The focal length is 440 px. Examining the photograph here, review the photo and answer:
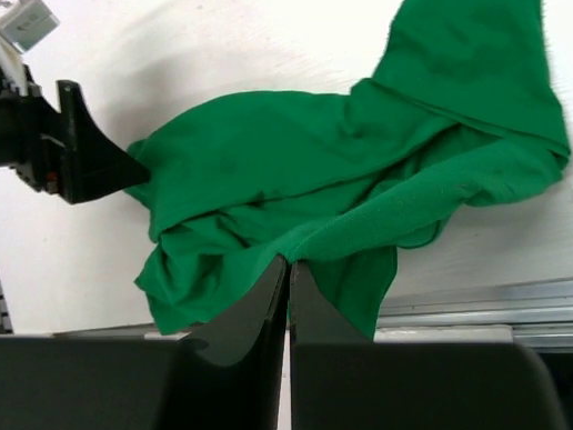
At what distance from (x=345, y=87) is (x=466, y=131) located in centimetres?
10.7

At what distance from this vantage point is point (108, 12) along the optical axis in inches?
19.06

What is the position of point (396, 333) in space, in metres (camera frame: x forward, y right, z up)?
(0.361, 0.093, -0.100)

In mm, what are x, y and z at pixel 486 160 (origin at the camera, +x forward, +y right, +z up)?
(268, 127, 34)

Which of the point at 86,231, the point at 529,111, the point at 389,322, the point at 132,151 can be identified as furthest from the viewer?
the point at 86,231

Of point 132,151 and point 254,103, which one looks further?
point 132,151

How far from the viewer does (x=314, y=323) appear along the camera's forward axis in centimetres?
8.8

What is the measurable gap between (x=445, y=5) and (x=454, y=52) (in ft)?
0.11

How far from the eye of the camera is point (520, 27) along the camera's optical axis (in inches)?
10.82

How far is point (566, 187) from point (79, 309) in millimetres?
587

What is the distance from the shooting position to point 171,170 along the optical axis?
434 mm

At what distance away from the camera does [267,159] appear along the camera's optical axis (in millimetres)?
384

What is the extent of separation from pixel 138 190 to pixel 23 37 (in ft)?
0.57

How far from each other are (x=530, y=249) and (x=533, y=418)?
31.5 centimetres

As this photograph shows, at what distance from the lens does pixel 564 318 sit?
298 mm

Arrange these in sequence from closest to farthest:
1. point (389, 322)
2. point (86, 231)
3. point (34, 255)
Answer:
point (389, 322)
point (86, 231)
point (34, 255)

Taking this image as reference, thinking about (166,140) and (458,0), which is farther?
(166,140)

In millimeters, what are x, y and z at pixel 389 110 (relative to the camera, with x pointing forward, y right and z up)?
(318, 76, 77)

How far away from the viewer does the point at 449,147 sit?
306mm

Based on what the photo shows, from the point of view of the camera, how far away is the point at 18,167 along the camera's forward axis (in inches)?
15.19

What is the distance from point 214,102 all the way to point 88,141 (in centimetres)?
11.6

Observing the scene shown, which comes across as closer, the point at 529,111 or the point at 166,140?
the point at 529,111

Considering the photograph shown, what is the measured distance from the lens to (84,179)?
1.248ft
